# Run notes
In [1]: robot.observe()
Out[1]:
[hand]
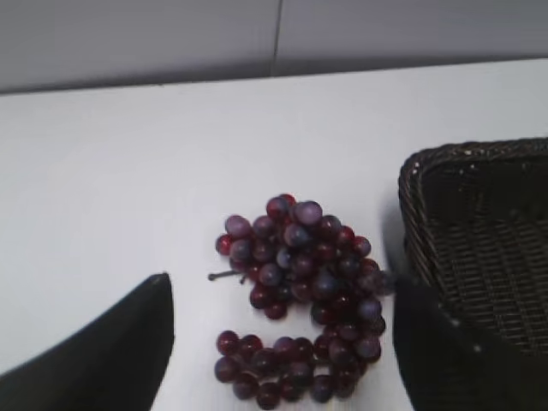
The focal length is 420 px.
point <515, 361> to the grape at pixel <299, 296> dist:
10.5 inches
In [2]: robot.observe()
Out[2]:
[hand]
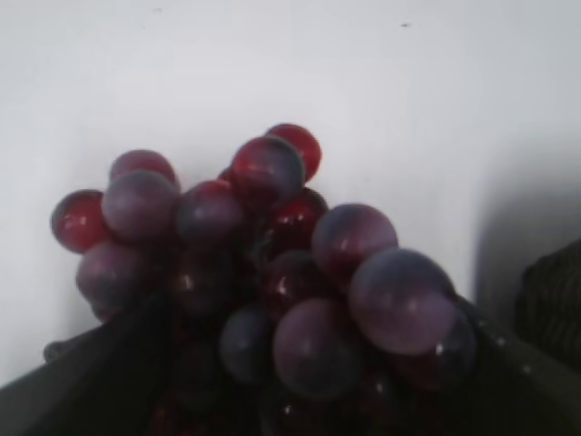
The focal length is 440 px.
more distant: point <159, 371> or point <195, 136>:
point <195, 136>
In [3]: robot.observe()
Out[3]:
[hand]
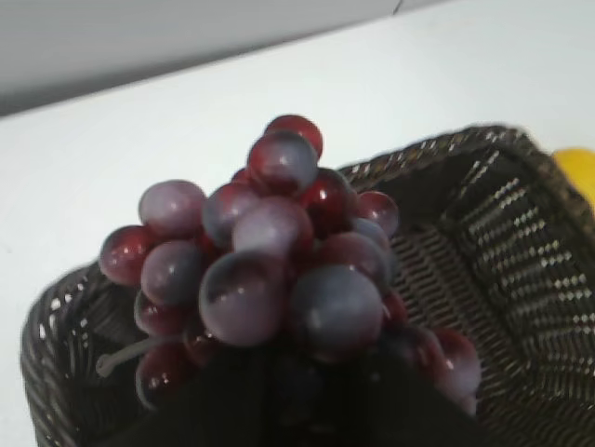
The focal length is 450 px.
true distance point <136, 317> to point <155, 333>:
0.4 inches
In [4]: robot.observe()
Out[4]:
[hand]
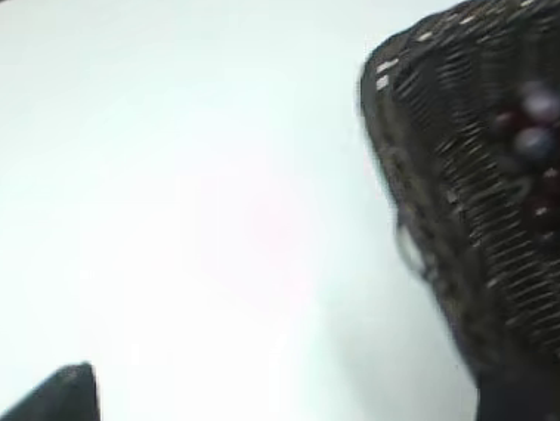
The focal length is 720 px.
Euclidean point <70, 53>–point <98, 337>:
6.6 inches
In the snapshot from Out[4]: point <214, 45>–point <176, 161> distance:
2.9 inches
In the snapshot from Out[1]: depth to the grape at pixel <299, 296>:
13.3 inches
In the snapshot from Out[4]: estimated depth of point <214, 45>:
17.0 inches
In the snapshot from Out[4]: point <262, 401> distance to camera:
15.1 inches
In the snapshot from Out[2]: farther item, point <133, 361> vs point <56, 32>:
point <56, 32>
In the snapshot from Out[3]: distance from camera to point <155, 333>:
4.5 inches
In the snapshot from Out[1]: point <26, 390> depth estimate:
2.6 inches
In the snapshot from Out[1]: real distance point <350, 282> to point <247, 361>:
3.9 inches
